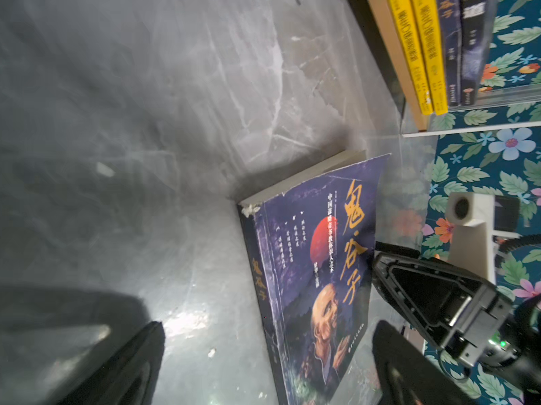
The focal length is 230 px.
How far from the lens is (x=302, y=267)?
0.507ft

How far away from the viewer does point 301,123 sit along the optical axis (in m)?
0.169

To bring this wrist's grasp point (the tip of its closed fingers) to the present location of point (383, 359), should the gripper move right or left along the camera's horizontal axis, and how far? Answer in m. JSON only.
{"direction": "right", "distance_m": 0.046}

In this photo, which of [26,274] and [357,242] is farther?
[357,242]

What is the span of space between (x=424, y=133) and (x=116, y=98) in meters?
0.397

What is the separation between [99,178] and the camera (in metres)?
0.082

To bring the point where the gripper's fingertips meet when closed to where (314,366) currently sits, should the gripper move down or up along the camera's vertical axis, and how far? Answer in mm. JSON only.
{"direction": "down", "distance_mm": 79}

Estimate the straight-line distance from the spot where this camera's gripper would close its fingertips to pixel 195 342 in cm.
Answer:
4.9

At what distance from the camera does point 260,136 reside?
13.9cm

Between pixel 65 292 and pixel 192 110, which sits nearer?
pixel 65 292

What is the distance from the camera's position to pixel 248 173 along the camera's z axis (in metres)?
0.135

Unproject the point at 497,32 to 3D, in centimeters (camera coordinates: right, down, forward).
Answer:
(48.6, -34.1, 49.0)

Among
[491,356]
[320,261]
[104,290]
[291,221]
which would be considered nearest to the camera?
[104,290]

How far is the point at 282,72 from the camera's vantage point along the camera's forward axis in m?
0.148

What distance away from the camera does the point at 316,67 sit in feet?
0.579

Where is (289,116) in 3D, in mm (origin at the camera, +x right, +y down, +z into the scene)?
(13, -56, 158)

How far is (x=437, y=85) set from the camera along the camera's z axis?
24.9cm

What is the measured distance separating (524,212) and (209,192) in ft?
2.820

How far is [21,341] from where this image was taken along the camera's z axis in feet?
0.230

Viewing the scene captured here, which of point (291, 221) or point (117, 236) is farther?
point (291, 221)

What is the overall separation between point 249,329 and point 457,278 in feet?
0.618

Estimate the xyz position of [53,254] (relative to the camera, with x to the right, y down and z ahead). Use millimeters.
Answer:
(-72, 16, 74)

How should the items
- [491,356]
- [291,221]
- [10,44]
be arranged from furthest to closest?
[491,356], [291,221], [10,44]

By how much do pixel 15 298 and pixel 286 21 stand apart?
17.9 centimetres

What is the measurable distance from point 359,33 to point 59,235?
27.2cm

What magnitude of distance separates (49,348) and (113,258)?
3.2 cm

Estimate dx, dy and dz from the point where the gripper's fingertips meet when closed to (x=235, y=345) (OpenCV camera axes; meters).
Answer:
(-0.021, 0.031, 0.046)
